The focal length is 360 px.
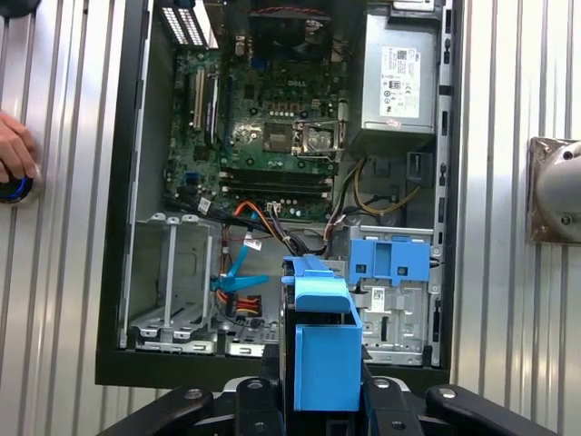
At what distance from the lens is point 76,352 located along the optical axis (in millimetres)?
530

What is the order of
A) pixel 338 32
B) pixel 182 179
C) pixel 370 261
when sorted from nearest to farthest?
pixel 370 261
pixel 338 32
pixel 182 179

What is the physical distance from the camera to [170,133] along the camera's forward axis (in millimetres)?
523

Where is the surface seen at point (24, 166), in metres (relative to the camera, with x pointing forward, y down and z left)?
(0.509, -0.079, 0.378)

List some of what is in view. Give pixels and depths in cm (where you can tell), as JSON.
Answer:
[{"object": "empty metal drive cage", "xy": [173, 272]}, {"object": "blue carrier", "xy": [322, 353], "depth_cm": 11.2}]

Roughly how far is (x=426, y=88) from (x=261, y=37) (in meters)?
0.206

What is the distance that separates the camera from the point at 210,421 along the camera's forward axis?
0.103 meters

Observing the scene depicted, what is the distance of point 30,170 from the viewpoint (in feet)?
1.690

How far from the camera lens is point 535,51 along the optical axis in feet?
1.828

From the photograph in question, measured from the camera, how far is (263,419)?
0.092 meters

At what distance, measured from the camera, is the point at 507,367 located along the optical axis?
536 millimetres

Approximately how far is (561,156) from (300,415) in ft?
1.899

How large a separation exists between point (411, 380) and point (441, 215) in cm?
17.0

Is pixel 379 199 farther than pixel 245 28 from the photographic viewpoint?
Yes

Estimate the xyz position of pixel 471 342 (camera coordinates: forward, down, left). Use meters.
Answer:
(0.536, 0.181, -0.275)

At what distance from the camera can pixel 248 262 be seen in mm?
536

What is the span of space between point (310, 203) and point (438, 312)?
23.0cm

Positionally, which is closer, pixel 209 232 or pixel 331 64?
pixel 209 232
